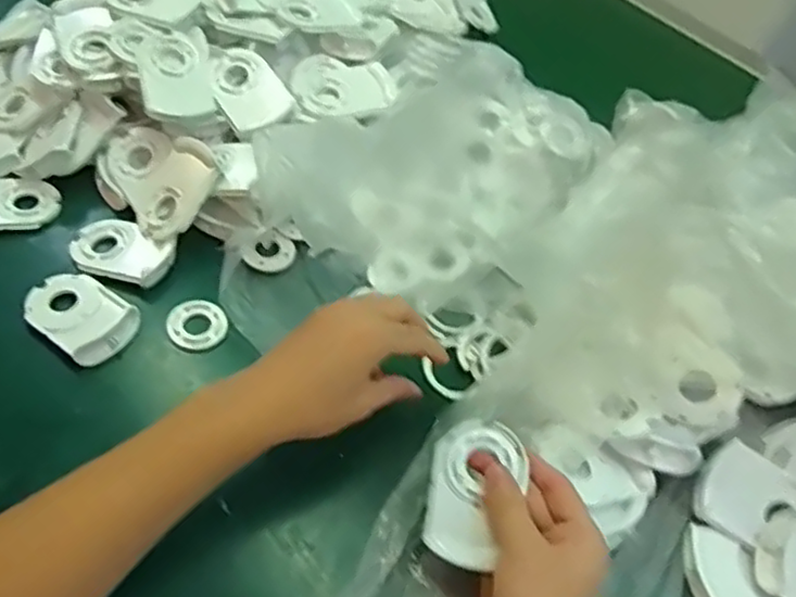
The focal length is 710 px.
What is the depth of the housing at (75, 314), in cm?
52.9
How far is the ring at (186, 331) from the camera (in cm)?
54.0
